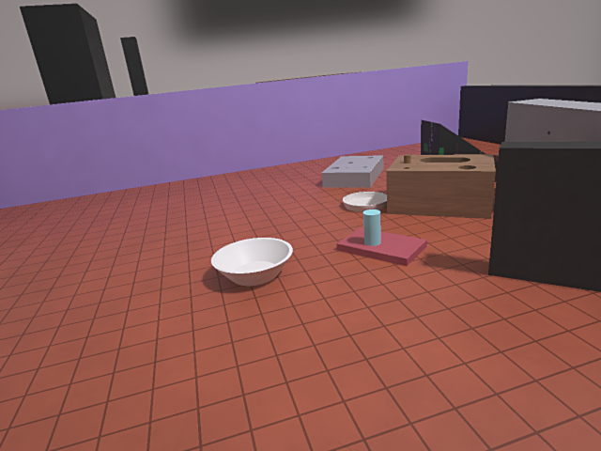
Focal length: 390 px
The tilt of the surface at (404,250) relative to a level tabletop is 0°.
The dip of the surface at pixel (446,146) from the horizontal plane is 90°.
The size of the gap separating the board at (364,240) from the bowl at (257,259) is 65 millimeters.
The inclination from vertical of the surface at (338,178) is 0°.
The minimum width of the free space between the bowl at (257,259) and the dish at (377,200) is 181 millimeters.
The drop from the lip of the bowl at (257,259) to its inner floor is 23 millimeters.
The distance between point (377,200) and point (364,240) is 191 millimeters.
